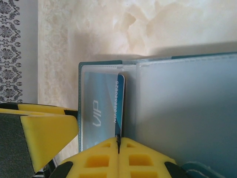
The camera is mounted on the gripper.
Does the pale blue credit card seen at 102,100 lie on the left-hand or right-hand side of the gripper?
Left.
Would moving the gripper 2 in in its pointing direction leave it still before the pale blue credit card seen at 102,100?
No.
